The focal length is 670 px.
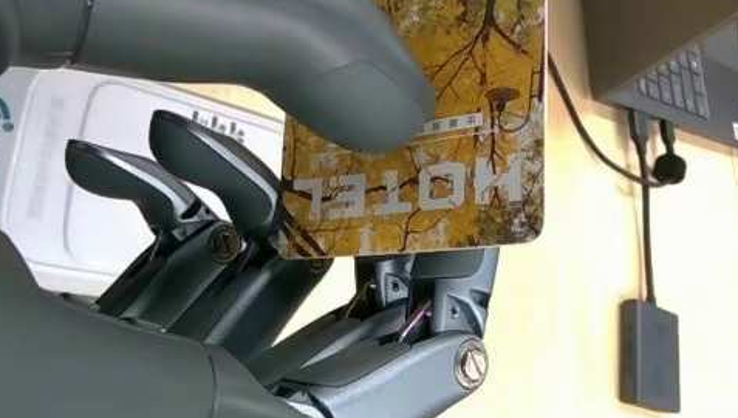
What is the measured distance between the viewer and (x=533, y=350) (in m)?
0.380

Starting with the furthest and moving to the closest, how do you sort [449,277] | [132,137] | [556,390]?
1. [556,390]
2. [132,137]
3. [449,277]

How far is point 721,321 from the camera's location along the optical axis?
500 millimetres

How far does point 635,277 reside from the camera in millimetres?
449

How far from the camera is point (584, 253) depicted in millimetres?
425

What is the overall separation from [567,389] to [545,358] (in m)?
0.025

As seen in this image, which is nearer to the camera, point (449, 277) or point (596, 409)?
point (449, 277)

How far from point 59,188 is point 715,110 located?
19.89 inches

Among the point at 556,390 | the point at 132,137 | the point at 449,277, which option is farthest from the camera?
the point at 556,390

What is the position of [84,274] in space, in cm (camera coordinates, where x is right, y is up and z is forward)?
(-10.0, -2.4, 24.4)

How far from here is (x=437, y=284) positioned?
0.135 metres

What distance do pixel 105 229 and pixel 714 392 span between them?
1.428 ft

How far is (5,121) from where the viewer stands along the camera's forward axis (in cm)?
23.9

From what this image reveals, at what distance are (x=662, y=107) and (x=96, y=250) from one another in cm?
41.2

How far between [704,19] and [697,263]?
0.209 m

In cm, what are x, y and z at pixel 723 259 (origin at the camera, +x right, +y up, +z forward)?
(29.0, -4.1, 52.3)

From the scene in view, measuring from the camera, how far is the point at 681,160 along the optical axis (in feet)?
1.573

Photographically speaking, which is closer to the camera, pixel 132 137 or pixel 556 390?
pixel 132 137

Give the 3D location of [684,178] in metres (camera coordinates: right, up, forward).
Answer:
(0.253, 0.024, 0.515)

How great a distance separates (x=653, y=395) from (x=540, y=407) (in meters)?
0.092

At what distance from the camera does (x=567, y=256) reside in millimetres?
414

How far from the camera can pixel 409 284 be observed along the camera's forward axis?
0.136 meters
